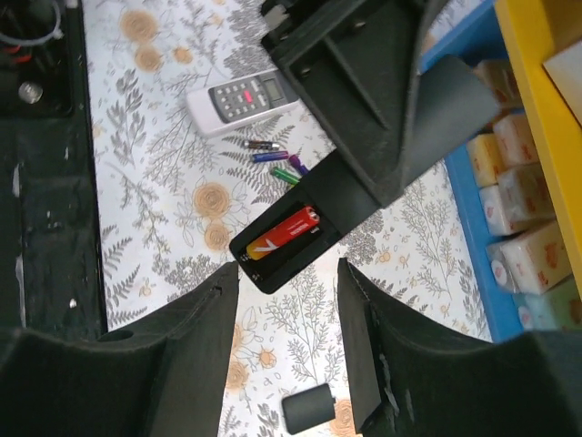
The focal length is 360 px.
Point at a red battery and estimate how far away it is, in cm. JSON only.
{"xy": [304, 220], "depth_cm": 17.9}
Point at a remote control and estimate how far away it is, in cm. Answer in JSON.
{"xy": [235, 104], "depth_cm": 40.5}
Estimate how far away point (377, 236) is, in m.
0.46
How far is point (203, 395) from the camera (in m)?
0.09
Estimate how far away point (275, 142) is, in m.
0.43
